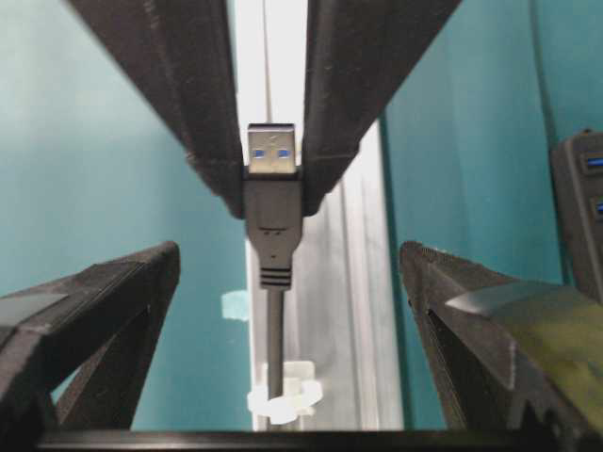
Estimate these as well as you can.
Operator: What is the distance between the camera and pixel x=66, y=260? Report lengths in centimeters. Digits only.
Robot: 27.8
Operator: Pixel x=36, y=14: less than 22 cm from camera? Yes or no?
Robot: no
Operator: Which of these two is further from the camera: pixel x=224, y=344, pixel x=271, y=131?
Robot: pixel x=224, y=344
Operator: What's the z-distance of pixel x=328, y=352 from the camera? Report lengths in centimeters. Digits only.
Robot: 24.9
